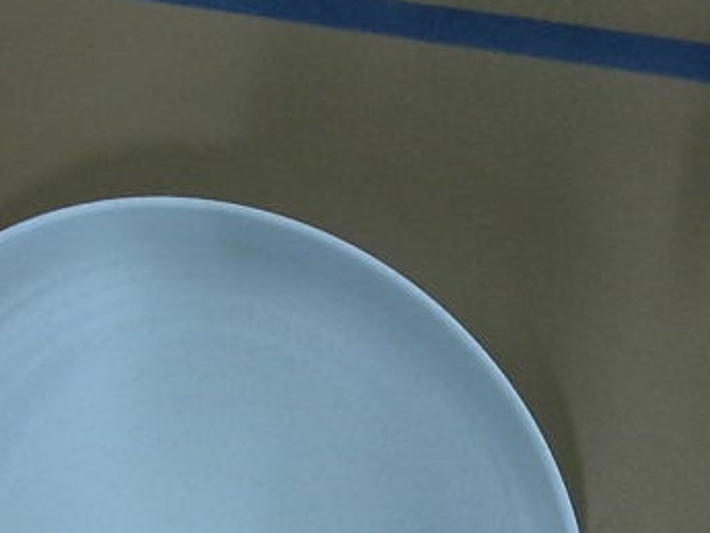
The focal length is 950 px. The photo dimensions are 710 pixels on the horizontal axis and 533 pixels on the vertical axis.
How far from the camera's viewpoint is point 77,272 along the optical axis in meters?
0.273

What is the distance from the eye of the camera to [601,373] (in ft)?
0.871

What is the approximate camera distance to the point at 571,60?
259 mm

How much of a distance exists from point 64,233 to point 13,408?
62 millimetres

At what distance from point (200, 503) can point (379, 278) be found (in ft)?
0.303

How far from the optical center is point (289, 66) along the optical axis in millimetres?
273

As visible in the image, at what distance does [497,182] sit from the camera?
0.266 metres

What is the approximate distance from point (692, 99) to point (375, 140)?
86 mm

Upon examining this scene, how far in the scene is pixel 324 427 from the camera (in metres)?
0.274

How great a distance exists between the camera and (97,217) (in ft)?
0.858

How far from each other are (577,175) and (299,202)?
79 mm

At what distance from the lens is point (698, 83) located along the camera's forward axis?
25.4cm

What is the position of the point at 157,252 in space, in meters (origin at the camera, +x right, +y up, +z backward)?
(-0.055, 0.004, -0.267)

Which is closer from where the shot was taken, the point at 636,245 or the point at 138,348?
the point at 636,245

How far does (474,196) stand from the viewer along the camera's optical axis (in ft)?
0.876

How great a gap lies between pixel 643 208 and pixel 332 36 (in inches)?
3.88

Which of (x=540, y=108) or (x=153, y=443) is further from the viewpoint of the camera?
(x=153, y=443)

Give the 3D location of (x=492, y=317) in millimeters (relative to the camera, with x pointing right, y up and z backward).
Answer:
(39, -15, -270)

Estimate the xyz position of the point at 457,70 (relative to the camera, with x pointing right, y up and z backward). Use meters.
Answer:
(0.028, 0.054, -0.265)

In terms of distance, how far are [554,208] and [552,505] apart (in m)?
0.080
